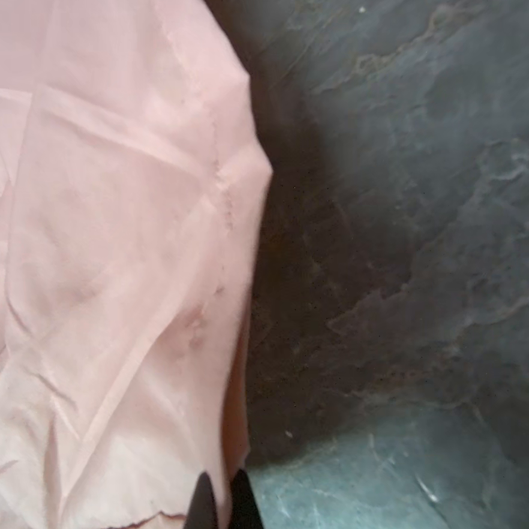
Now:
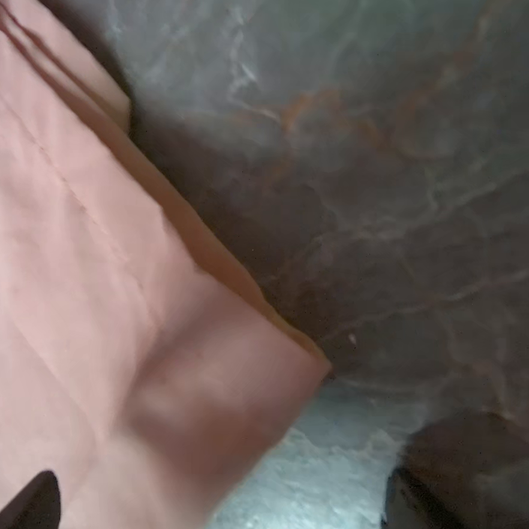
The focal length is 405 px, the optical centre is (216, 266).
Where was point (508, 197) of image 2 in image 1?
out of view
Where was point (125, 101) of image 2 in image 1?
out of view
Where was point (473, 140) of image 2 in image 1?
out of view
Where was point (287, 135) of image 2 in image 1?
out of view
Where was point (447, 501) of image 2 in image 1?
moved
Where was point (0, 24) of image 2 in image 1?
out of view
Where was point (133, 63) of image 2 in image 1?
out of view
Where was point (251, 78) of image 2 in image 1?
out of view
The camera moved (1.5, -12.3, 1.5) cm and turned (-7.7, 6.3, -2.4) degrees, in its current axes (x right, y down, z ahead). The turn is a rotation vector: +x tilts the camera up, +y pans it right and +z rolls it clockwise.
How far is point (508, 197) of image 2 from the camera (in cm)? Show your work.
Match in image 1: out of view, so can't triangulate
Depth by eye ≈ 8.5 cm
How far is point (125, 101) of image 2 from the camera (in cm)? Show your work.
Match in image 1: out of view, so can't triangulate
Depth by eye ≈ 13.9 cm
